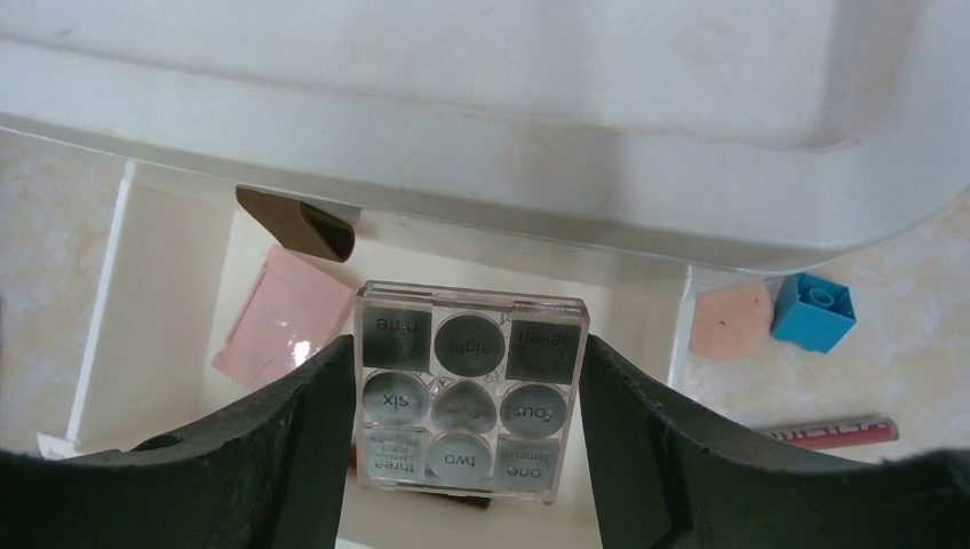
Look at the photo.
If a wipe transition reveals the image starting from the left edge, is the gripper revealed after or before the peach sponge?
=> Before.
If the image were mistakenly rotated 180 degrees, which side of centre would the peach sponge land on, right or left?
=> Left.
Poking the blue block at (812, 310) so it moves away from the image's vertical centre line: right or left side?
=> Left.
